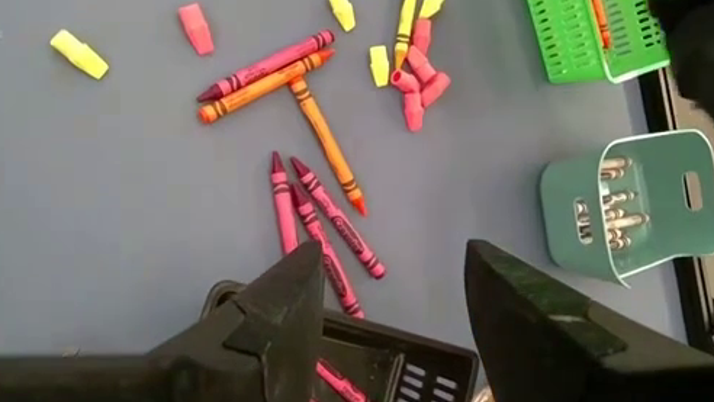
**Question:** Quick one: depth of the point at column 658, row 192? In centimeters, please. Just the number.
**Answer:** 42.1

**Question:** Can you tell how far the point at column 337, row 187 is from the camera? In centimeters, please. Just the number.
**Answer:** 28.7

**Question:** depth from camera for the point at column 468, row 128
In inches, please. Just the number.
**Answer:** 13.4

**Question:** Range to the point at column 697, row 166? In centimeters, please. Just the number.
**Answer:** 39.5

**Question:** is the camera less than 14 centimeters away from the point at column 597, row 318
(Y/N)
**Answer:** Y

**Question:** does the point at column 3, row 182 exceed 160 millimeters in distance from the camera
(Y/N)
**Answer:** Y

